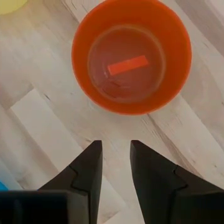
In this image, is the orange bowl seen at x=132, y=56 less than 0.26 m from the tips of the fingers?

yes

